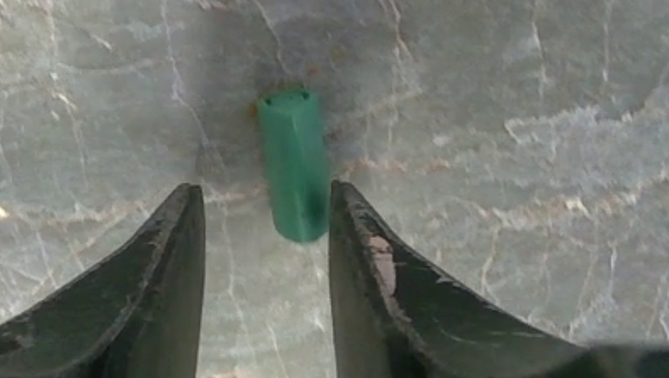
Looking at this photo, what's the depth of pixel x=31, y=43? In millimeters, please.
136
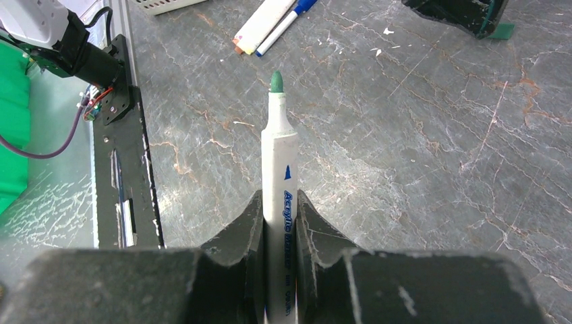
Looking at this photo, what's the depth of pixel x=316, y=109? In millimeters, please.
317
